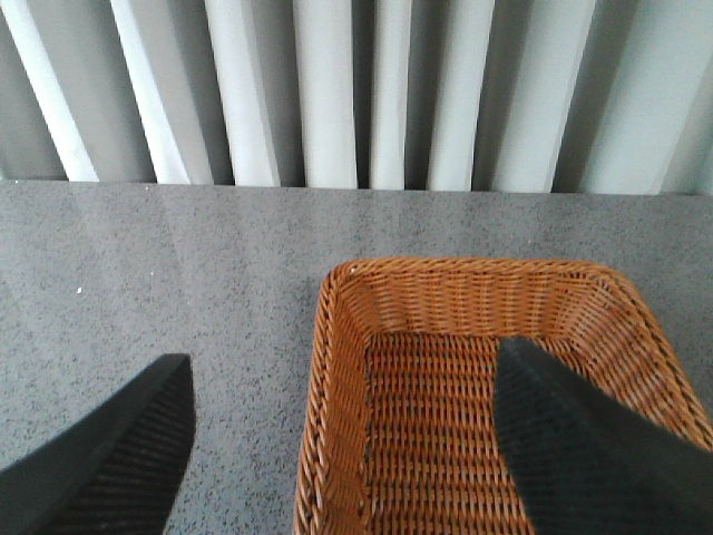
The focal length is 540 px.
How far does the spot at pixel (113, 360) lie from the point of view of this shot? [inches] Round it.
18 inches
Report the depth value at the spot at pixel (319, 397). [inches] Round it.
14 inches
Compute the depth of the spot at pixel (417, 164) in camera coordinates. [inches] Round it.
26 inches
